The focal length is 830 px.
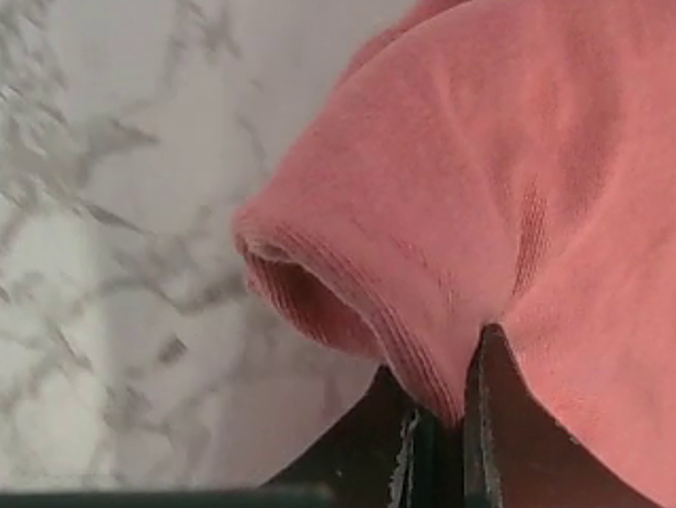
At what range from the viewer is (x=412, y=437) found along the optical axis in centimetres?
9.3

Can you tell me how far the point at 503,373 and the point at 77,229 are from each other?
4.24 inches

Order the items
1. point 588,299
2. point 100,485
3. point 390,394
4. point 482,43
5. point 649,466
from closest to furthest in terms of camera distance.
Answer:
point 390,394 → point 482,43 → point 588,299 → point 649,466 → point 100,485

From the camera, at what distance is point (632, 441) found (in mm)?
181

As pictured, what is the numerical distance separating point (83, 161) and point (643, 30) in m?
0.115

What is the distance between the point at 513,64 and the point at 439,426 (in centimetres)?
6.4

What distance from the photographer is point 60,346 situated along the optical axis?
19.3 cm

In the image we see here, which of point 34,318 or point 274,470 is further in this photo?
point 274,470

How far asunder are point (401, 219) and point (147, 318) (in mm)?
99

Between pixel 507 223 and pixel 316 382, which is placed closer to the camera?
pixel 507 223

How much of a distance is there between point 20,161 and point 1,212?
0.011 meters

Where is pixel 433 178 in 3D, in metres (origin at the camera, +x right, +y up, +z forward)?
(0.014, 0.011, 0.122)

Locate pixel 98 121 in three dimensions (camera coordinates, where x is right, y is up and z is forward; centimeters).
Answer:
(-4.9, 2.7, 17.9)

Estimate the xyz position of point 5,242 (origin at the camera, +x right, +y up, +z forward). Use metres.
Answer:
(-0.067, 0.002, 0.180)

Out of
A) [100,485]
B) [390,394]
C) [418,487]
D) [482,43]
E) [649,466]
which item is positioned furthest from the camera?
[100,485]

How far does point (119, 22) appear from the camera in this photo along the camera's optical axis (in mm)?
174

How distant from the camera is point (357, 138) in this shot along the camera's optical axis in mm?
120

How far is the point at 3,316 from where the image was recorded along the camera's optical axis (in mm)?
186

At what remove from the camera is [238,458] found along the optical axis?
0.224m

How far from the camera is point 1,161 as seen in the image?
0.175 metres

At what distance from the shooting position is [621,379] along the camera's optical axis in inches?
6.82

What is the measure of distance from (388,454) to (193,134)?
4.60 inches

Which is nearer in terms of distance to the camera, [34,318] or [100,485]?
[34,318]
